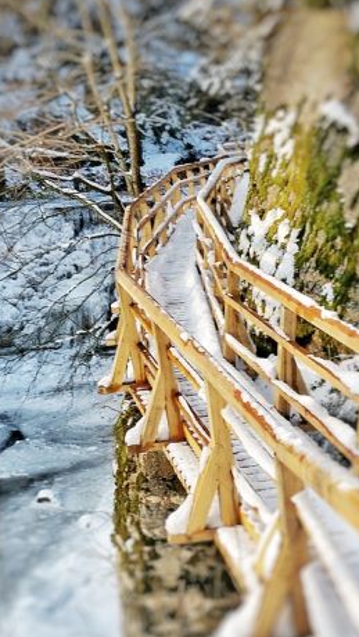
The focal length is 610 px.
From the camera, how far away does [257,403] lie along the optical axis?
3.82 meters

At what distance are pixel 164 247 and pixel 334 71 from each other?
6813mm

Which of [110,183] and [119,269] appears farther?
[110,183]

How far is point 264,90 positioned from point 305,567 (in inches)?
151

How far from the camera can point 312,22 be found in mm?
4005

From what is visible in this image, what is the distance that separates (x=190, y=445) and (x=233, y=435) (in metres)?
0.69

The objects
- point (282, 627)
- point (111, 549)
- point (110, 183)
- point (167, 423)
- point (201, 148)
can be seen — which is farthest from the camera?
point (201, 148)

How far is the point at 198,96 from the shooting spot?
7452mm

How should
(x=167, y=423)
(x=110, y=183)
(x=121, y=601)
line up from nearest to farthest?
(x=121, y=601), (x=167, y=423), (x=110, y=183)

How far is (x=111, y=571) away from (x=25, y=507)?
7.10ft

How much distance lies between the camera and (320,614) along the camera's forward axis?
260 cm

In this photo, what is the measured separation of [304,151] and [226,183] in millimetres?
6387

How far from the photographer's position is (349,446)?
139 inches

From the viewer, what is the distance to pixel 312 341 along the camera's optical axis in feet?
16.6

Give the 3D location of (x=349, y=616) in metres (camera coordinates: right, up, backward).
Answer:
(0.77, -1.35, -2.55)

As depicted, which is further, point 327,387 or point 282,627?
point 327,387

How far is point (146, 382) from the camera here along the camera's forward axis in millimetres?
7569

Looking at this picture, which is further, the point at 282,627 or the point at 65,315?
the point at 65,315

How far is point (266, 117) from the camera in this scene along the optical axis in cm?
658

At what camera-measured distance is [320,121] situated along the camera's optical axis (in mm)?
4926

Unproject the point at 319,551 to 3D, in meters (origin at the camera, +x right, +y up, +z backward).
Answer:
(0.68, -1.13, -2.78)

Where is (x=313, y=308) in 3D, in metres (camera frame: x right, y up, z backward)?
(0.91, 0.05, -4.15)

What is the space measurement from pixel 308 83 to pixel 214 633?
12.2ft
